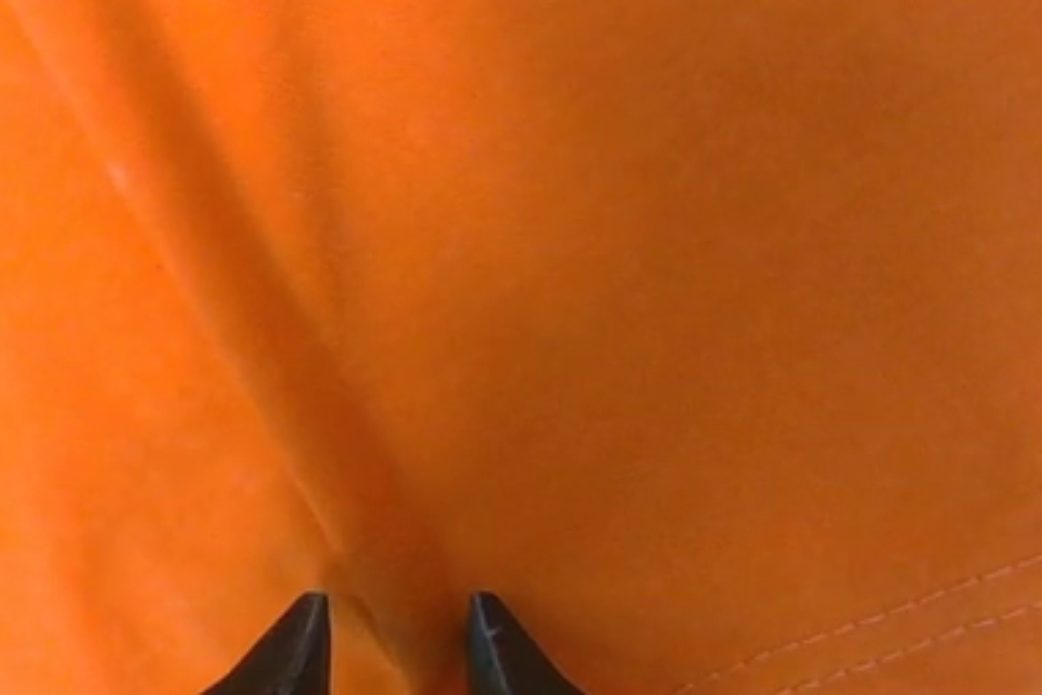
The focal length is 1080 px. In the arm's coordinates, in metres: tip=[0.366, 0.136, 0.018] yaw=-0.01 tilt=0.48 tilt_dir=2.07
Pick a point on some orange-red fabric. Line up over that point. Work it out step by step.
Orange-red fabric: at (712, 233)
Where the gripper would land: (399, 607)
Error right in the picture: about 0.035 m
Error up in the picture: about 0.054 m
Picture right, in the arm's axes = (cos(yaw), sin(yaw)) = (cos(-0.01), sin(-0.01)) = (1.000, -0.010)
Picture up, in the arm's axes = (-sin(yaw), cos(yaw)) = (0.010, 1.000)
Move = error right * picture right + error up * picture up = 0.035 * (1.000, -0.010) + 0.054 * (0.010, 1.000) = (0.036, 0.054) m
New position = tip + move = (0.366, 0.136) + (0.036, 0.054) = (0.402, 0.190) m
Length of the move = sqrt(0.036^2 + 0.054^2) = 0.065 m
Already lined up (within 0.02 m)? 0.065 >= 0.02, so no
